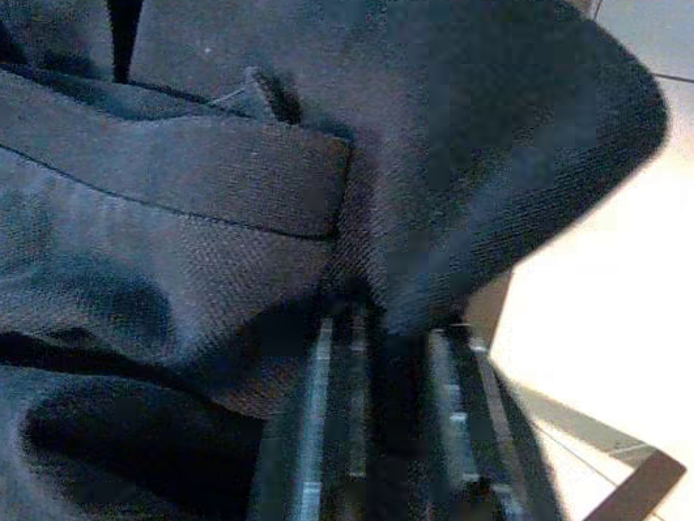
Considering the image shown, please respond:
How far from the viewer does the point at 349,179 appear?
0.096 m

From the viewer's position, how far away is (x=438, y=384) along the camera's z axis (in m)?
0.072

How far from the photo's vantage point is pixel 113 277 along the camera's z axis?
0.097 metres

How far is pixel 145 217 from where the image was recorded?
98mm

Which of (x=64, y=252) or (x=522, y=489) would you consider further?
(x=64, y=252)

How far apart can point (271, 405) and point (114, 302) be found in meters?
0.033

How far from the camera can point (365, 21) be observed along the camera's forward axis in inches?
3.86

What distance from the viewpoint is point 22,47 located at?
13.6 cm

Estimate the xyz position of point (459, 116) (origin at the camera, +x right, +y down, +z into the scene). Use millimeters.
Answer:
(18, -22, 83)

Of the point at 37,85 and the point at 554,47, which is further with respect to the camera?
the point at 37,85

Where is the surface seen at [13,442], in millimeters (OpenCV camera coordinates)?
(-48, 26, 77)

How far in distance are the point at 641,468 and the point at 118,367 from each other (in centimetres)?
66.4

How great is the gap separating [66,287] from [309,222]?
46mm

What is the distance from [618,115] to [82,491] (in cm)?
9.1

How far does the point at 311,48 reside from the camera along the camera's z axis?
0.105 meters

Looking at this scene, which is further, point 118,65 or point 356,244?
point 118,65

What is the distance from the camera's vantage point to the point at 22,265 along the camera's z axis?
10.3 cm
